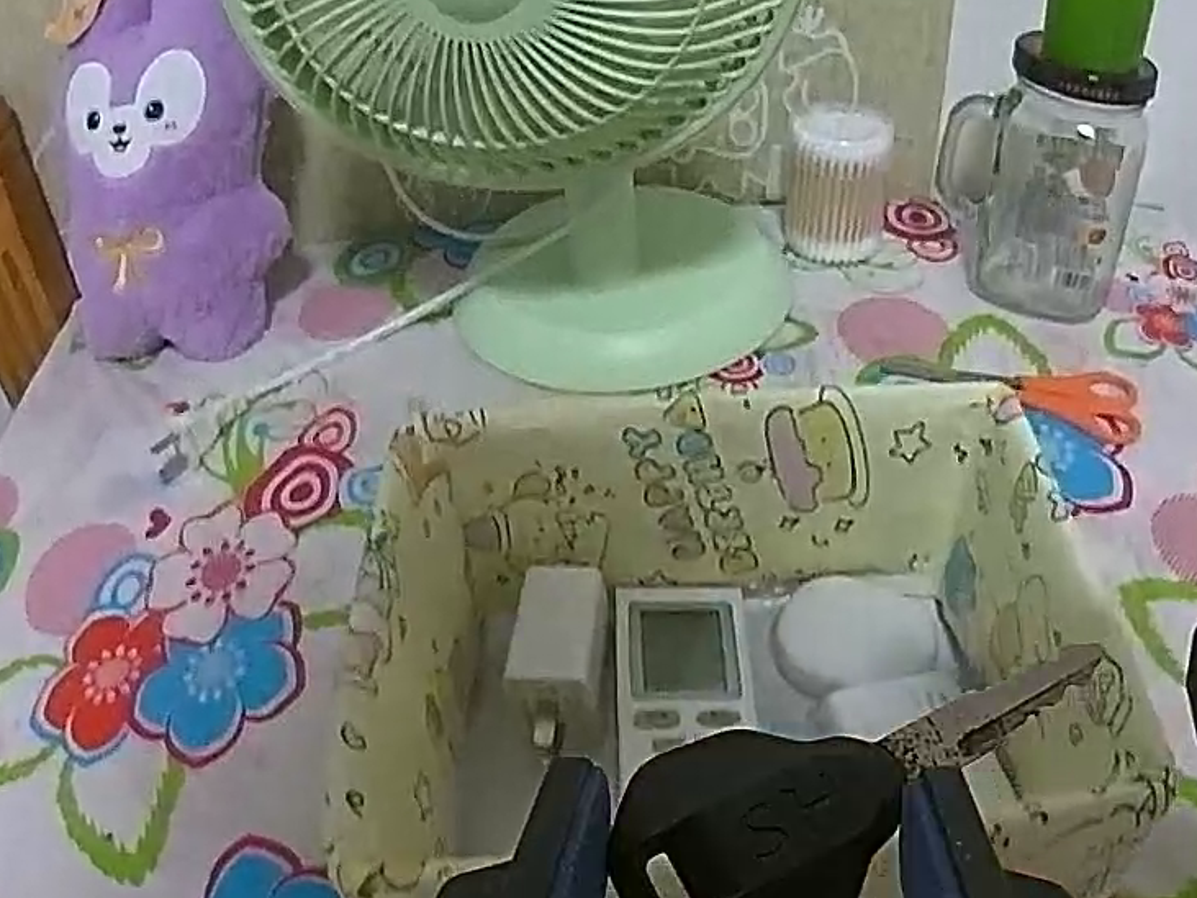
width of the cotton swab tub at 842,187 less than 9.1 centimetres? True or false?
True.
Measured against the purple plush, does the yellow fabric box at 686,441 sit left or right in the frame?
Right.
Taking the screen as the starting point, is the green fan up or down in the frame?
Up.
